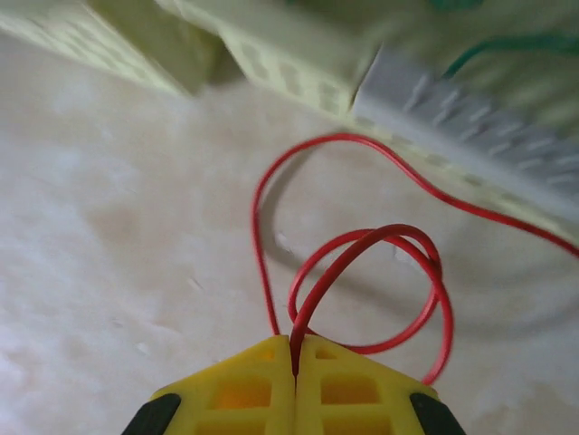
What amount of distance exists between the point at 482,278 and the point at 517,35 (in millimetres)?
101

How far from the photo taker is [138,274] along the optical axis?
162 mm

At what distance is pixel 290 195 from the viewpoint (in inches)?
6.13

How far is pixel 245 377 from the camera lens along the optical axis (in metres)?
0.071

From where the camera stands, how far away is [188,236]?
160 millimetres

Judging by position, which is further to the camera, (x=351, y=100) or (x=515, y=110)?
(x=515, y=110)

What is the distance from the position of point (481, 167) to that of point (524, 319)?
10.6 cm

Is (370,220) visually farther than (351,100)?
Yes

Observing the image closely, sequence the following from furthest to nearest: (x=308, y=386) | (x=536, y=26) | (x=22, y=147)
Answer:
1. (x=22, y=147)
2. (x=536, y=26)
3. (x=308, y=386)

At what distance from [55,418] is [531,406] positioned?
21.0cm

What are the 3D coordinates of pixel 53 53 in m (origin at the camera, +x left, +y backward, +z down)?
(0.113, -0.168, -0.080)

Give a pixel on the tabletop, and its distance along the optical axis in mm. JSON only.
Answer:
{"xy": [118, 226], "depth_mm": 163}

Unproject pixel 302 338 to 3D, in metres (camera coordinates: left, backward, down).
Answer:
(-0.003, -0.085, 0.028)

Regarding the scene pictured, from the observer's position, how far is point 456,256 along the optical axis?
0.148 metres

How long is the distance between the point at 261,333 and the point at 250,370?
8.5 cm

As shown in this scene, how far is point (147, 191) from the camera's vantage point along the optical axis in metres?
0.162

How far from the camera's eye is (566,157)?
6.7 centimetres

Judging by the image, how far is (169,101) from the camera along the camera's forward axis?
0.162m

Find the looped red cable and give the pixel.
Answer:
[362, 243]
